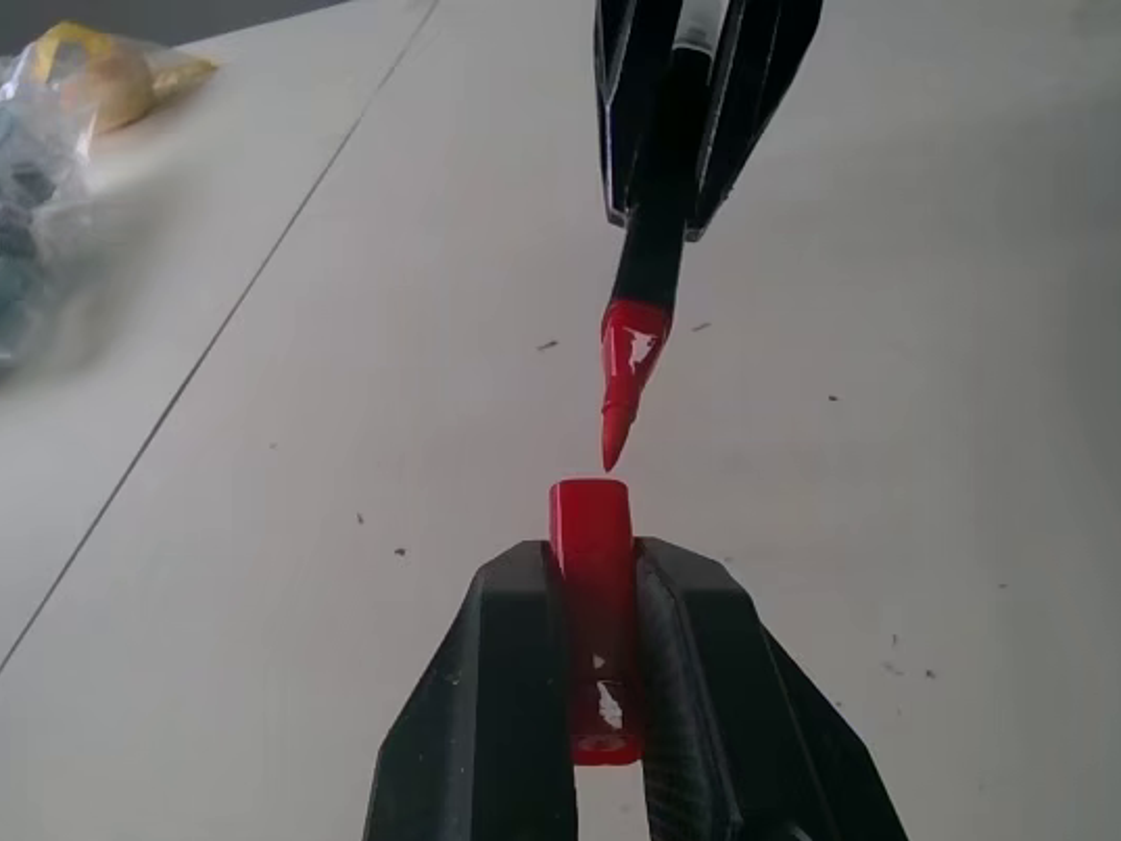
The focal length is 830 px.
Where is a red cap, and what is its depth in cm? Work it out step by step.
Location: (587, 510)
Opposite edges: (587, 481), (608, 762)
Size in the image = sqrt((608 - 587)**2 + (762 - 481)**2) = 282 px
Actual size ~ 3.3 cm
Depth = focal length * actual size / size in the image = 830 * 3.3 / 282 = 9.7 cm
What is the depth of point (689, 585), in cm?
8.0
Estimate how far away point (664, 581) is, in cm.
8.2
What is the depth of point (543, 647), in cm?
7.4
